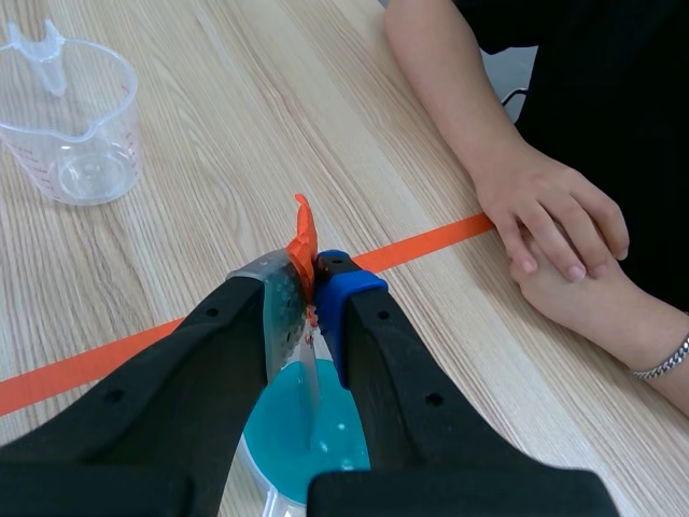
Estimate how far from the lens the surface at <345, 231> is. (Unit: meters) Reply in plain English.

The surface at <345, 231> is at a depth of 0.358 m.

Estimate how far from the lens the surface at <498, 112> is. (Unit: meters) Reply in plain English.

The surface at <498, 112> is at a depth of 0.411 m.

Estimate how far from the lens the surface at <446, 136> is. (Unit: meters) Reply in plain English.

The surface at <446, 136> is at a depth of 0.435 m.

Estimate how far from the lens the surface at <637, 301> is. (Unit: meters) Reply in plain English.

The surface at <637, 301> is at a depth of 0.319 m.

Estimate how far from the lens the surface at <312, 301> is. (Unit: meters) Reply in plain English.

The surface at <312, 301> is at a depth of 0.128 m.

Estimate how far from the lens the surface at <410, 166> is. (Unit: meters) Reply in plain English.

The surface at <410, 166> is at a depth of 0.417 m.

